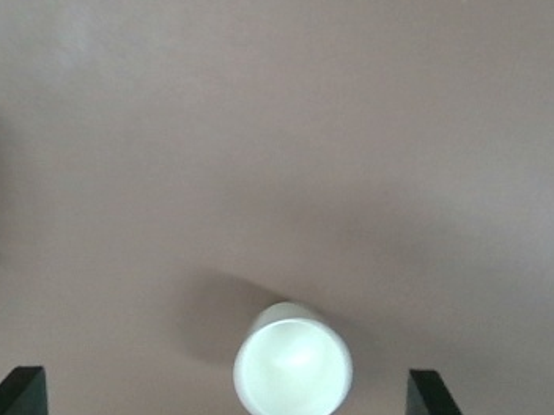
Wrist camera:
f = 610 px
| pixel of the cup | (291, 368) |
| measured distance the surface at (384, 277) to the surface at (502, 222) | 0.108 metres |
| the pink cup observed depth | pink cup not visible |
